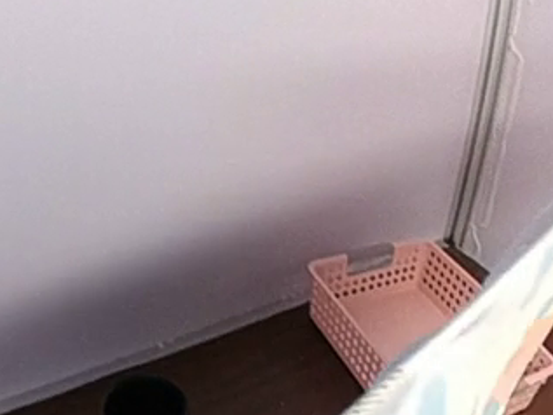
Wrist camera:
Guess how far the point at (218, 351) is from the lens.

It's roughly 74.1 centimeters from the lens.

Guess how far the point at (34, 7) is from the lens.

It's roughly 50.0 centimeters from the lens.

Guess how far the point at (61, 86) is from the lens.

It's roughly 54.8 centimeters from the lens.

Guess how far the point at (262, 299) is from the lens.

It's roughly 83.8 centimeters from the lens.

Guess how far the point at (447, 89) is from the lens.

It's roughly 89.7 centimeters from the lens.

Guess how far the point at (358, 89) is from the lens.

It's roughly 78.3 centimeters from the lens.

